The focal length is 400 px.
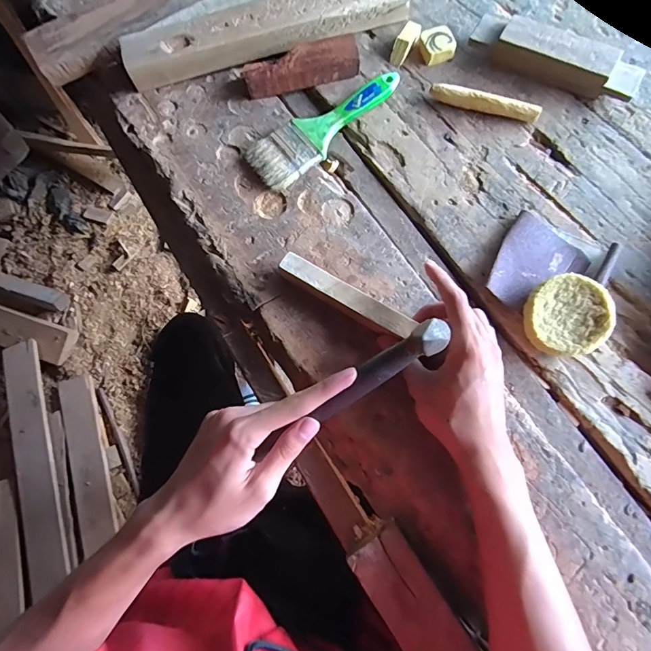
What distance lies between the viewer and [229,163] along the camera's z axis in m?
0.458

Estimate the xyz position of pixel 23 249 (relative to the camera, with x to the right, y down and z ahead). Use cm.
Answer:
(-91.5, -23.1, 125.4)

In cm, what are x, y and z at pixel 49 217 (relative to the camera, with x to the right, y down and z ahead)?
(-84.3, -33.1, 126.5)

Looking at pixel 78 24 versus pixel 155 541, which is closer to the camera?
pixel 155 541

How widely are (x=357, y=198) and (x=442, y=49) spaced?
0.689 feet

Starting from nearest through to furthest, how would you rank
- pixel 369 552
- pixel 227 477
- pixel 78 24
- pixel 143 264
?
pixel 227 477, pixel 369 552, pixel 78 24, pixel 143 264

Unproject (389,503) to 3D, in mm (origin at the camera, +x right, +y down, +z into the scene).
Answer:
(58, 161, 356)

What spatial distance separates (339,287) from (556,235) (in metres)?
0.232

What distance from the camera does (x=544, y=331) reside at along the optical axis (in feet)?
1.188

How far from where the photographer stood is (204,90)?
0.488 meters

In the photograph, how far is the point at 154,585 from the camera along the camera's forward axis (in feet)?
1.351

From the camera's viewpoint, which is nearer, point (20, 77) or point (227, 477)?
point (227, 477)

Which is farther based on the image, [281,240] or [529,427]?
[281,240]

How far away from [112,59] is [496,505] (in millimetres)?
632

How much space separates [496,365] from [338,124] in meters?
0.314

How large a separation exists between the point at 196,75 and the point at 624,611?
0.683 meters

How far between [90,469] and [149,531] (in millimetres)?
911

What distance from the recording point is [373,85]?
45.5cm

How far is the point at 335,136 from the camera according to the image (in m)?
0.465

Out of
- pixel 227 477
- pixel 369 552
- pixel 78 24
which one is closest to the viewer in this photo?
pixel 227 477

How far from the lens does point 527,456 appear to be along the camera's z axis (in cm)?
35.1

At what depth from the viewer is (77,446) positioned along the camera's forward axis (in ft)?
3.465

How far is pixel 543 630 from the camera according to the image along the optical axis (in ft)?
0.846
